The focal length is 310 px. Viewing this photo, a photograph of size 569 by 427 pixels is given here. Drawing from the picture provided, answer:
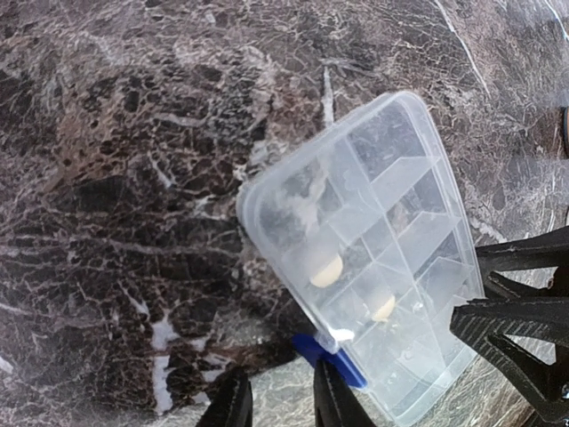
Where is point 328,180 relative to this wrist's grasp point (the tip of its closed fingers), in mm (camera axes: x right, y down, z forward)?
(14, -65, 2)

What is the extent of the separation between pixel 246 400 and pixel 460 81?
0.521ft

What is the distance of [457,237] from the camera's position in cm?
11.2

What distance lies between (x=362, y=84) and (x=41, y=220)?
0.360ft

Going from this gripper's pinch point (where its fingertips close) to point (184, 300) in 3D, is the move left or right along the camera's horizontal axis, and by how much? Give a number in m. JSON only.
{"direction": "left", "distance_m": 0.029}

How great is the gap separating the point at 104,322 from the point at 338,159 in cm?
8.7

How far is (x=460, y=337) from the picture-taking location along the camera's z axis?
0.10 metres

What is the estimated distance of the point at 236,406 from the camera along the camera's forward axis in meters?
0.07

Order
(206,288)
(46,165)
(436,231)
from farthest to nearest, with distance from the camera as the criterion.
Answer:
(436,231)
(206,288)
(46,165)

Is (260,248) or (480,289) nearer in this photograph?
(260,248)

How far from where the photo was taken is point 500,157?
0.14 meters

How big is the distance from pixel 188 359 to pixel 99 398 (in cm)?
3.6

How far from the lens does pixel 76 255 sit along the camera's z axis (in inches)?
2.80

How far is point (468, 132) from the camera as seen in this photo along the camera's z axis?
0.12 m

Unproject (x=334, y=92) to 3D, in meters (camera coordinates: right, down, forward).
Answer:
(0.019, -0.040, 0.094)

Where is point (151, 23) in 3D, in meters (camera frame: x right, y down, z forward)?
(-0.035, -0.054, 0.070)

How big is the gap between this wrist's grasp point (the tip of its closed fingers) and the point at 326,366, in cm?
1.7

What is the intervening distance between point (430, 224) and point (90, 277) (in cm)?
11.8

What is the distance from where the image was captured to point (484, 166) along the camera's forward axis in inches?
5.17

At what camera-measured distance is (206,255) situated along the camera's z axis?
8.5 cm

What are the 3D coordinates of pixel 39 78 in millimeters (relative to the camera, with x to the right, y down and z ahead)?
(-65, -37, 60)

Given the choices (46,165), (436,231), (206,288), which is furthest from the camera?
(436,231)

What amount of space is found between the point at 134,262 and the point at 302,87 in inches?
2.83

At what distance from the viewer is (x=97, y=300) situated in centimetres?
7.5

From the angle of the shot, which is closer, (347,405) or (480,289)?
(347,405)

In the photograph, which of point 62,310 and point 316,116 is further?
point 316,116

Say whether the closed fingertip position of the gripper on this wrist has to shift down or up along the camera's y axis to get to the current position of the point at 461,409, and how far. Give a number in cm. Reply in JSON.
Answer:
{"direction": "down", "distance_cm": 9.3}
